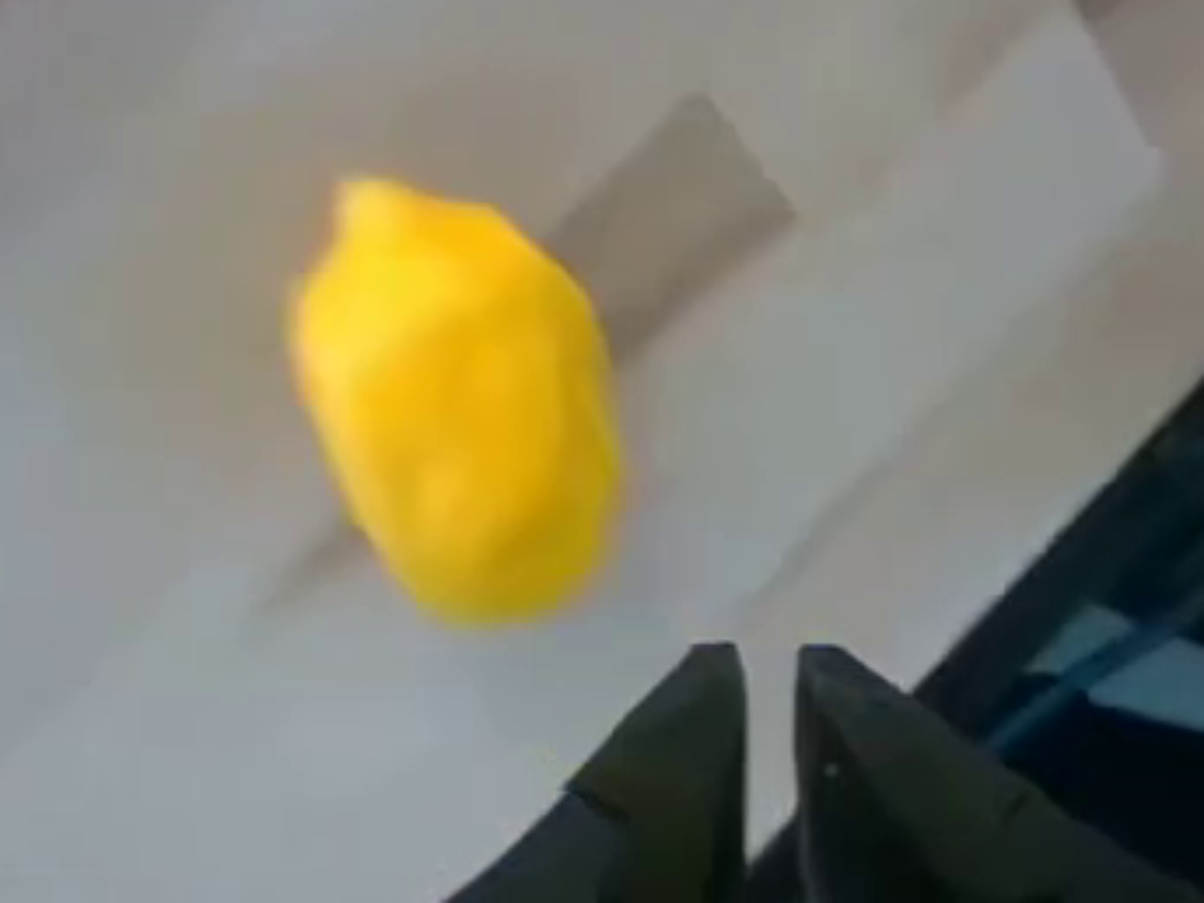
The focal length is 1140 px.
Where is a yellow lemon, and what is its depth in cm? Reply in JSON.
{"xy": [446, 344], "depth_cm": 15.1}
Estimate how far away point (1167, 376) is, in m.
0.26
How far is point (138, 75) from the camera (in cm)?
16.6
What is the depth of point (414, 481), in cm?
15.4
